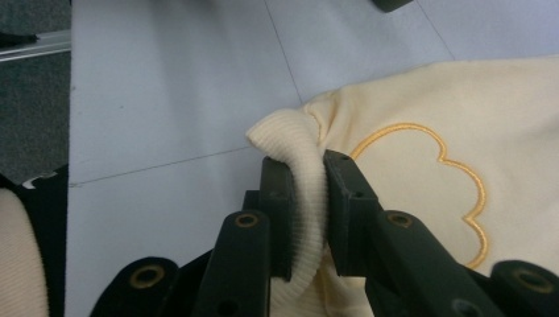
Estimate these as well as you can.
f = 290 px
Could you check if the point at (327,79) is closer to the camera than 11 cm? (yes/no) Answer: no
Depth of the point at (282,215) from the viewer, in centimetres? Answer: 7.5
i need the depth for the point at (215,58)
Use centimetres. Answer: 14.8
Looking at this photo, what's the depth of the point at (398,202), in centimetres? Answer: 12.0
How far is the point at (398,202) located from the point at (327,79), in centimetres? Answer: 7.0
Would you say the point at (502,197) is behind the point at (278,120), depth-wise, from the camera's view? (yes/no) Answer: yes
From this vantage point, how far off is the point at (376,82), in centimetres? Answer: 14.7
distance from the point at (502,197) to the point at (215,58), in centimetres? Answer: 15.1
